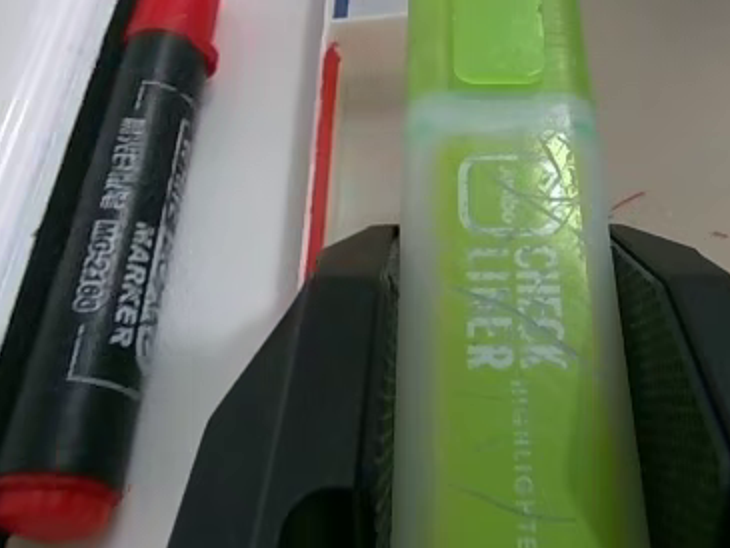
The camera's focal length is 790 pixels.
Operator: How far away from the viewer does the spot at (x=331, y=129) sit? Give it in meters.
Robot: 0.149 m
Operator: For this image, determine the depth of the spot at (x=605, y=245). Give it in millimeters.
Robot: 86 mm
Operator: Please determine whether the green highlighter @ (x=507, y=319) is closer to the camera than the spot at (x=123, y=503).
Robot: yep
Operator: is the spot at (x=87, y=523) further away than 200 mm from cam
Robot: nope
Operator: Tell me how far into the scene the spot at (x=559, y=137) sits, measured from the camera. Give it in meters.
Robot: 0.089 m
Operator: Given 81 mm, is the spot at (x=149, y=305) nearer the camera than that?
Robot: nope
